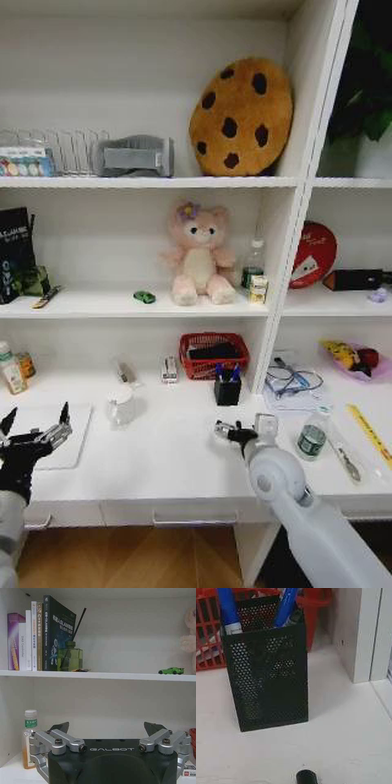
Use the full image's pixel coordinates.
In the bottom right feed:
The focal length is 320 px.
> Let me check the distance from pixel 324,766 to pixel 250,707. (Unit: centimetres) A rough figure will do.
9
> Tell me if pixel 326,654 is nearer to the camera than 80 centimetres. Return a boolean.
true
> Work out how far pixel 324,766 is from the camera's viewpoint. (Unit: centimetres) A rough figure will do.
28
